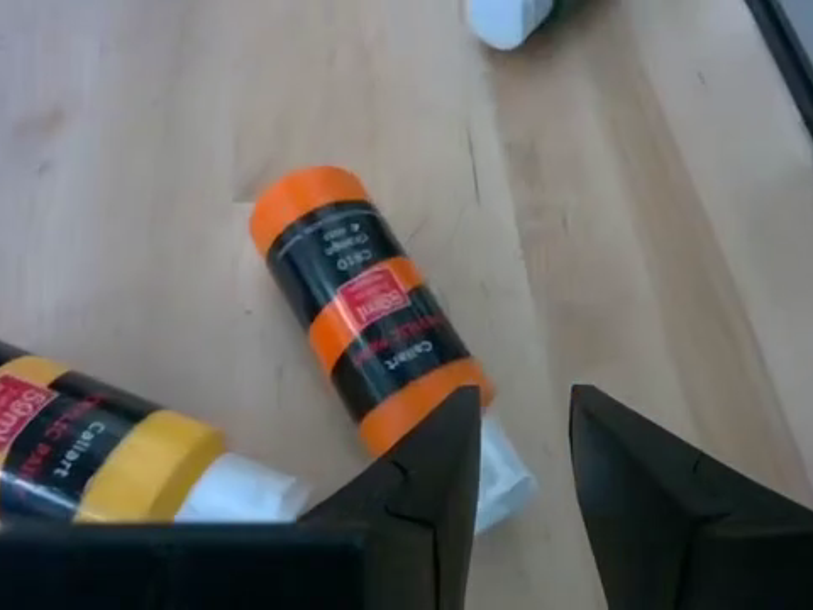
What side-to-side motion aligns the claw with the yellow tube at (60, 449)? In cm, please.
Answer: Probably 9.0 centimeters to the left.
